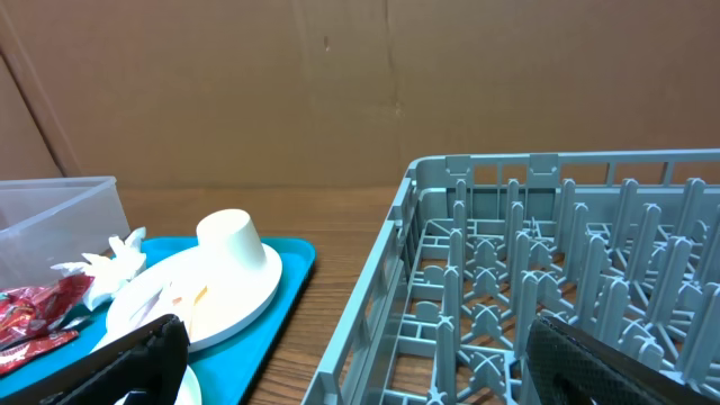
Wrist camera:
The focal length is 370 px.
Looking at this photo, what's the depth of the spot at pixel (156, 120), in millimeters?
Roughly 723mm.
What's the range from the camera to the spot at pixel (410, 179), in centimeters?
Roughly 40cm from the viewpoint.
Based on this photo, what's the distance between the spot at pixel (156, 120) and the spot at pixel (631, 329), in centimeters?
That's roughly 80cm.
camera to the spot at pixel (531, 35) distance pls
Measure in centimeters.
49cm from the camera.
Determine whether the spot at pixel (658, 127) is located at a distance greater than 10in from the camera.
yep
